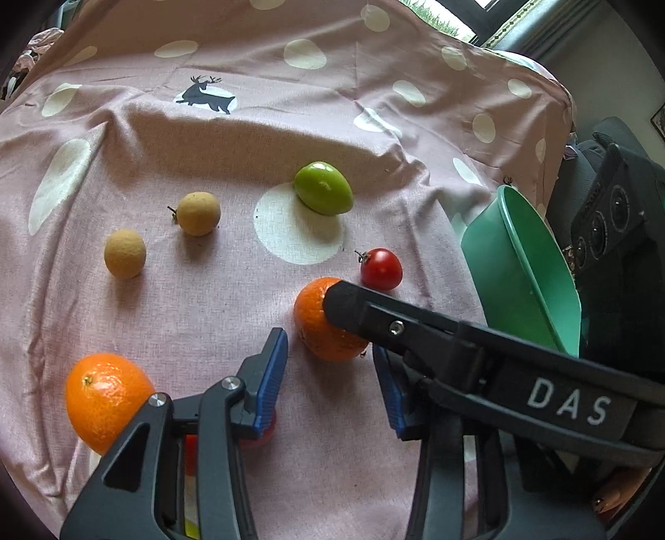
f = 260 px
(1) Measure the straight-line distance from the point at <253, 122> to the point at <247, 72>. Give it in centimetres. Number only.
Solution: 16.6
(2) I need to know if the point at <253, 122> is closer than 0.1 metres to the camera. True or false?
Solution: false
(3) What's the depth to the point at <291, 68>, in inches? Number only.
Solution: 10.0
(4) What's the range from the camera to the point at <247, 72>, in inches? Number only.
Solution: 8.9
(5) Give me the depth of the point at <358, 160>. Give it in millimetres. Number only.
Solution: 193
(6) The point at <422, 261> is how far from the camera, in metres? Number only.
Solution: 0.180
